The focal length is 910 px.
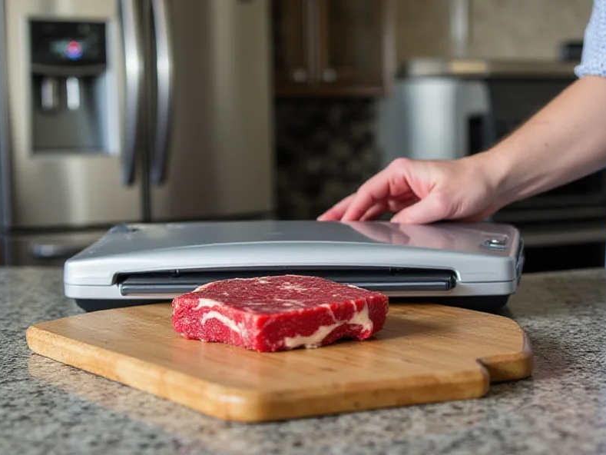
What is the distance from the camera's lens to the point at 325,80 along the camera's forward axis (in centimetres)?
338

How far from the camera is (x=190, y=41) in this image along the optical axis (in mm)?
2803

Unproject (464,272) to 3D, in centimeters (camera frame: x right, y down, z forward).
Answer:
(17, 5, 93)

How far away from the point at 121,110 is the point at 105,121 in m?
0.07

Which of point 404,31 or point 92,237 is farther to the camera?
point 404,31

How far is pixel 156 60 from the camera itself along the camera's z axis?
9.04ft

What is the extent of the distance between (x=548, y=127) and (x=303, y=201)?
2491 millimetres

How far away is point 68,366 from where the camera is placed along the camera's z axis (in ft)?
2.52

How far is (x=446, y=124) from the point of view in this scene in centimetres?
312

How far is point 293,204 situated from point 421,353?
2941 mm

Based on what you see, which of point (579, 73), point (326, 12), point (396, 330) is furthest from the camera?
point (326, 12)

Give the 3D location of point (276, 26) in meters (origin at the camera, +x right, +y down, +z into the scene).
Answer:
(-0.10, -0.73, 3.29)

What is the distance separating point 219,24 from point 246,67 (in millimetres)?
162

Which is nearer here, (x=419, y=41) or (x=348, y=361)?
(x=348, y=361)

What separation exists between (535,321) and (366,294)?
27 centimetres

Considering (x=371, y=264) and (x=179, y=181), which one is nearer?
(x=371, y=264)

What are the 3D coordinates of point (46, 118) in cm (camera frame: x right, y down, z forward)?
(-77, -33, 274)

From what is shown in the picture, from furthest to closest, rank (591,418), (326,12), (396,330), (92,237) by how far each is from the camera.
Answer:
(326,12) → (92,237) → (396,330) → (591,418)

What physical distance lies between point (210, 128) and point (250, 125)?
151 millimetres

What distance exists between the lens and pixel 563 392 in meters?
0.66

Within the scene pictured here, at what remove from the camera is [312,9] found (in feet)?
10.8

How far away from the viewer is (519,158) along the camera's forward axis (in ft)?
3.90

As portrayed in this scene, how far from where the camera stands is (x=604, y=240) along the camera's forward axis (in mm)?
3041
